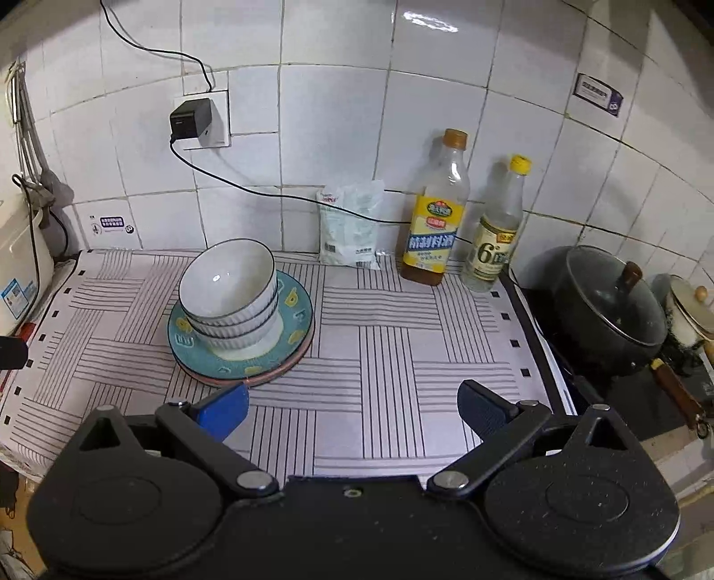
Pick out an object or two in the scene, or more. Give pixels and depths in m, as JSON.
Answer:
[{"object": "teal plate", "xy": [295, 312], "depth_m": 0.451}, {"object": "black pot", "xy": [612, 308], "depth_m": 0.461}, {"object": "bowls", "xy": [228, 297], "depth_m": 0.390}, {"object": "white bag", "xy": [353, 228], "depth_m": 0.512}]

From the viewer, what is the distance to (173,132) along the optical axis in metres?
0.352

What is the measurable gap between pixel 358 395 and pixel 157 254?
460 mm

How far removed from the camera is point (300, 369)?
0.425 metres

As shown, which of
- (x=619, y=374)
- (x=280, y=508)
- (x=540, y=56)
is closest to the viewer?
(x=280, y=508)

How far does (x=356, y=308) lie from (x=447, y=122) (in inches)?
12.68

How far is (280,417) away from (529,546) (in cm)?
37.1

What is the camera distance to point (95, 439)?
0.065 m

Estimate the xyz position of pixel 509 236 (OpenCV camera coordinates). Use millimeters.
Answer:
(249, -116, 475)

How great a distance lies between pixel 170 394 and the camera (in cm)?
37.8

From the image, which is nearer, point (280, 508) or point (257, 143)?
point (280, 508)

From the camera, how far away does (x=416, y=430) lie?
0.379 m

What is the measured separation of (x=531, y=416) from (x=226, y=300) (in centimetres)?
37.2

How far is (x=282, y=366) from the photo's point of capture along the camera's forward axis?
37.7 centimetres

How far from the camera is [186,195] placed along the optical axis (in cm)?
50.3

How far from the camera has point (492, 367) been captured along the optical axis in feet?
1.490

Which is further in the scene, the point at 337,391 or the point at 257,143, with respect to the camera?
the point at 257,143

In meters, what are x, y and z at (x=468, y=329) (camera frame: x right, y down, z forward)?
(0.183, 0.030, 0.501)
